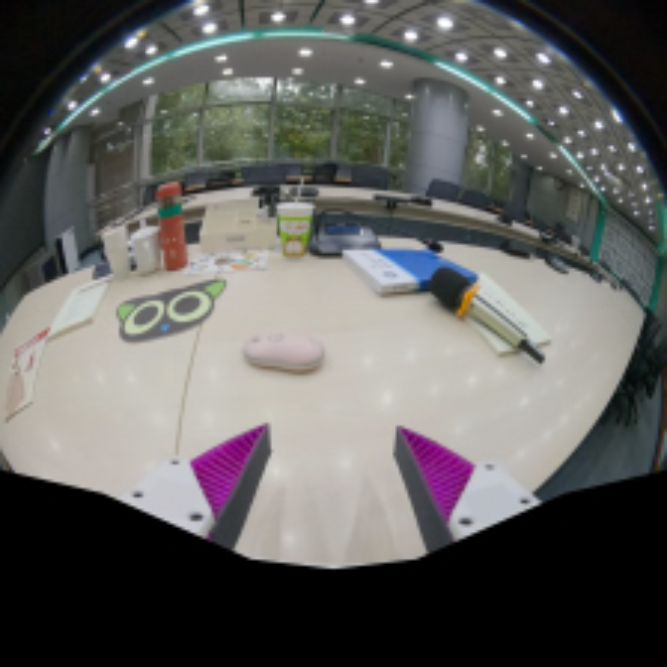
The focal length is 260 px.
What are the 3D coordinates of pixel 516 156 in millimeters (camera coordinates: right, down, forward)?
(5934, -5727, 5183)

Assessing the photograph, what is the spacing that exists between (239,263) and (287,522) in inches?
21.80

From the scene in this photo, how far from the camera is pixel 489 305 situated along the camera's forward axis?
41.4cm

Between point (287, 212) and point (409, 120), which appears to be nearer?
point (287, 212)

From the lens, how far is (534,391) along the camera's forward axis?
311mm

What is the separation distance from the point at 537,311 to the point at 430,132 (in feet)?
13.031

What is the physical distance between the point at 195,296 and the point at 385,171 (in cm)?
318.2

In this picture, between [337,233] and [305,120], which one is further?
[305,120]

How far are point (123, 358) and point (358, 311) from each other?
40.3 centimetres

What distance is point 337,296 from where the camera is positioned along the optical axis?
48.4 centimetres

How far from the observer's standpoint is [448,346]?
388 mm

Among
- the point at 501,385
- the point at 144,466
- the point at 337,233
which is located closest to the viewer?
the point at 144,466

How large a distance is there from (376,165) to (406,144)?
3.129ft

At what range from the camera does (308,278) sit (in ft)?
1.766

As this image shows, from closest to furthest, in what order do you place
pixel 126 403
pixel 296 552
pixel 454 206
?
1. pixel 296 552
2. pixel 126 403
3. pixel 454 206

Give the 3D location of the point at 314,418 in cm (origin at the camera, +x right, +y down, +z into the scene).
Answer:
(-2.1, 9.2, 26.9)

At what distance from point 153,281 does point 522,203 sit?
10.254 meters

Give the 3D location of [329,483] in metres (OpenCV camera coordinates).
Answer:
(-0.004, 0.138, 0.210)

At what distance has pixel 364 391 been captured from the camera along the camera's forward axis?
12.01 inches

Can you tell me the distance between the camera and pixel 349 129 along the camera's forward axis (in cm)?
414.5

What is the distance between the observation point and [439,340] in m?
0.399

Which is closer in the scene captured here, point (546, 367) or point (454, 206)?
point (546, 367)

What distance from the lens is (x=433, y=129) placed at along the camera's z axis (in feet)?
9.366
